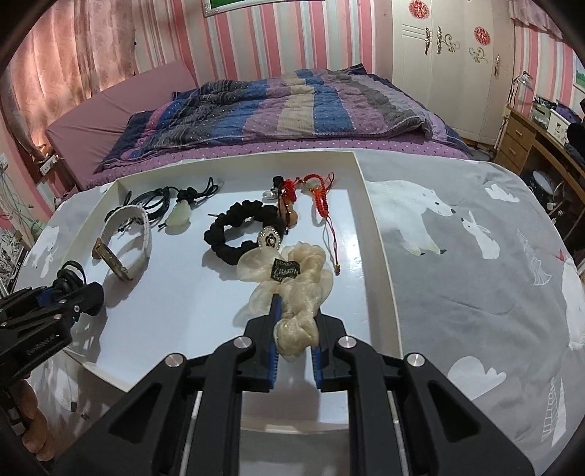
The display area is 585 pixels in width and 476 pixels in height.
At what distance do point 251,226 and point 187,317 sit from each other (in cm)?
10.0

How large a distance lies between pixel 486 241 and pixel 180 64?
10.019ft

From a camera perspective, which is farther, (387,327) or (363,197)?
(363,197)

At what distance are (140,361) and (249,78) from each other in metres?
2.870

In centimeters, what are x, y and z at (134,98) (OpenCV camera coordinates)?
(-135.1, -120.5, 126.6)

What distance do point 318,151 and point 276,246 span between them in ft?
0.371

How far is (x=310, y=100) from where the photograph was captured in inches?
43.75

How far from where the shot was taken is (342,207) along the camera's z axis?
0.214 m

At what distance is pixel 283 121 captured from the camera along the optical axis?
90.9 cm

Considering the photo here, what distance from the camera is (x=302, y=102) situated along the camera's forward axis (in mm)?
1089

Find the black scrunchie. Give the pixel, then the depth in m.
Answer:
(241, 231), 0.204 m

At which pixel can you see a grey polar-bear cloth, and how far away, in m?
[457, 256], 0.163 m

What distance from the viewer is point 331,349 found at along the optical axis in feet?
0.241

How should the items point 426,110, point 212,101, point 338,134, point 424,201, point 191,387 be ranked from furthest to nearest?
point 212,101 > point 426,110 > point 338,134 > point 424,201 > point 191,387

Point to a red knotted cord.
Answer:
(322, 194)

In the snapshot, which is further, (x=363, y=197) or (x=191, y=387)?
(x=363, y=197)

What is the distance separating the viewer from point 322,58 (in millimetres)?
1905

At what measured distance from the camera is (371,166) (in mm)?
256

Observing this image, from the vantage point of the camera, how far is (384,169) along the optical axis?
0.821 feet

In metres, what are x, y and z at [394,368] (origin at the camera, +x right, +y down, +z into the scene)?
(0.035, 0.045, 0.064)

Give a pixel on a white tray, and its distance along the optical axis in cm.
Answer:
(373, 234), 15.8 cm

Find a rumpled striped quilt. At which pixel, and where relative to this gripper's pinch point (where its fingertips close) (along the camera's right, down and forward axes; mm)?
(293,110), offset (-2, -691, 873)

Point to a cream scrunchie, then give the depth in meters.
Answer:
[293,282], 0.117 meters
